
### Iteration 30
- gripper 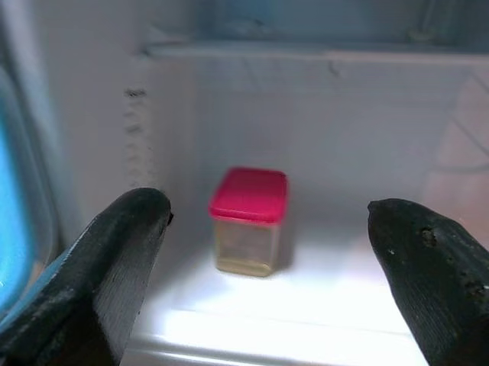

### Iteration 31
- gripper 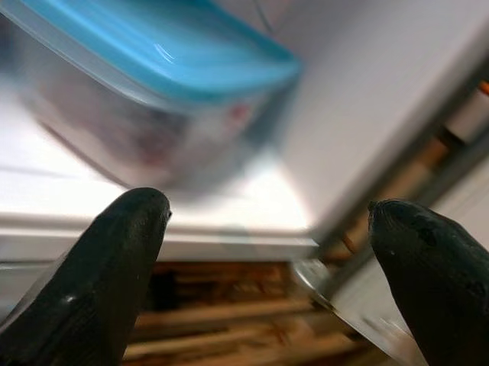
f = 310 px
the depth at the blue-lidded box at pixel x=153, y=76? about 11.9 cm
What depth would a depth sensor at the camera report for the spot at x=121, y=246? about 6.5 cm
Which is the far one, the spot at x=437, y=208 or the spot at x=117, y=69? the spot at x=437, y=208
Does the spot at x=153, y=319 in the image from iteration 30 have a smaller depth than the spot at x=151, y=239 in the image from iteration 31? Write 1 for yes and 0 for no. 0
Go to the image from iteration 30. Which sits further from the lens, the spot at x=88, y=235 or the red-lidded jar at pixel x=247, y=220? the red-lidded jar at pixel x=247, y=220
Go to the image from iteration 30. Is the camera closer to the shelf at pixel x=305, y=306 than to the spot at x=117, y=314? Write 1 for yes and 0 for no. 0
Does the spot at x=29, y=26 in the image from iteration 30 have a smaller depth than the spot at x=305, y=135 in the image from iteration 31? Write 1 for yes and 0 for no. 1
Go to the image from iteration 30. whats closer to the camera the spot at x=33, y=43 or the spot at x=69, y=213 the spot at x=33, y=43
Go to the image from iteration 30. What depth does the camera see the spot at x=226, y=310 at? about 24.7 cm
